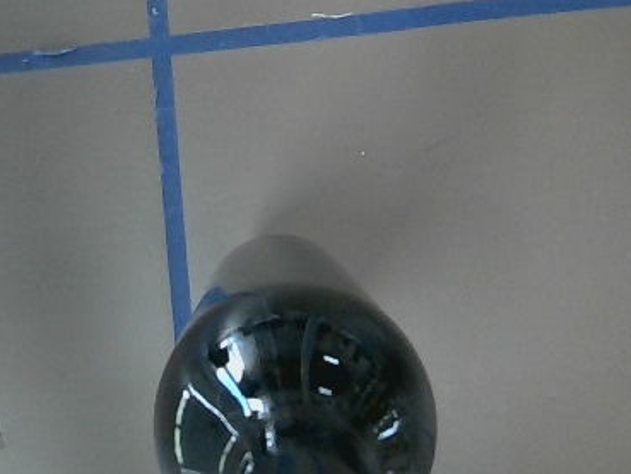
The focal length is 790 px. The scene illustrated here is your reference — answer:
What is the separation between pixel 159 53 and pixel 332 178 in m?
0.107

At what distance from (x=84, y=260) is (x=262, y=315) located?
22.8 centimetres

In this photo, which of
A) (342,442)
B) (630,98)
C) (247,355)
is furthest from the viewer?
(630,98)

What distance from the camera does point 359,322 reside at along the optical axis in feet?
0.657

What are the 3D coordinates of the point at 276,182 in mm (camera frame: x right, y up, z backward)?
(-20, 27, -394)

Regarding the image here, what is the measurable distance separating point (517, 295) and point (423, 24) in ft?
0.456

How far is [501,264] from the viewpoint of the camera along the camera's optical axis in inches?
15.51

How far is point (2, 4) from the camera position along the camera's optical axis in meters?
0.390

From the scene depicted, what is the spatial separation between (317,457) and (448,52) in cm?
27.4

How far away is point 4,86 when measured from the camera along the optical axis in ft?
1.290

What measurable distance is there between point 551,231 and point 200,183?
0.567 feet

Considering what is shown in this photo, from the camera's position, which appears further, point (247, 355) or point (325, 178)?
point (325, 178)

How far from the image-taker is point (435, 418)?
0.209m

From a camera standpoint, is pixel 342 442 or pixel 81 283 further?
pixel 81 283

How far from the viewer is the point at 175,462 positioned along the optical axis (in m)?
0.197

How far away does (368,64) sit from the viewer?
388 mm

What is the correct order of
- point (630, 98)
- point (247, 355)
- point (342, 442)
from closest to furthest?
point (342, 442) → point (247, 355) → point (630, 98)

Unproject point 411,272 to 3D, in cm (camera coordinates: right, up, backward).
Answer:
(4.7, -1.8, -39.5)

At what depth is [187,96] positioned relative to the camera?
39.1 cm

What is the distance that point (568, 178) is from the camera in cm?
39.0

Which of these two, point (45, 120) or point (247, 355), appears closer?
point (247, 355)

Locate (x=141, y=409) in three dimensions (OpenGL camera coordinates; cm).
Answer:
(-9.0, -9.0, -40.5)

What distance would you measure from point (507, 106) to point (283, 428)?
26.2 centimetres
